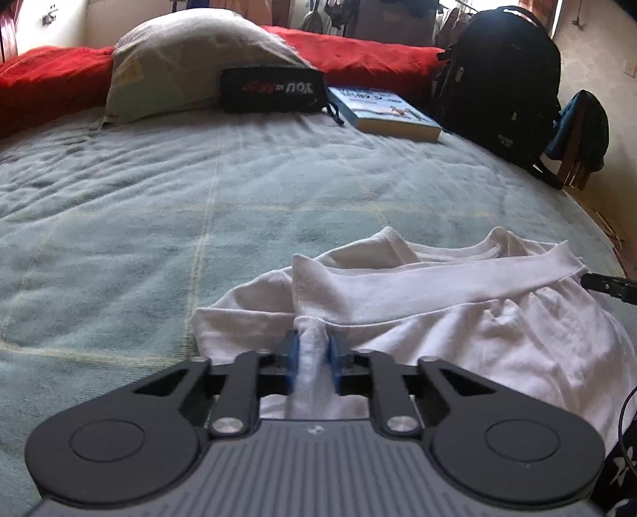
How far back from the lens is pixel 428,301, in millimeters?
192 millimeters
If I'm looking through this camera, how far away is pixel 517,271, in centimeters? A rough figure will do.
24 centimeters
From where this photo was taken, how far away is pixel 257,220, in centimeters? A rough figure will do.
25 centimeters
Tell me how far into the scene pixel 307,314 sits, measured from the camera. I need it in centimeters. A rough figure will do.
16 centimeters
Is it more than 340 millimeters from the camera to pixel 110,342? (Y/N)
N
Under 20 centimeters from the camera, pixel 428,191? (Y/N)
N
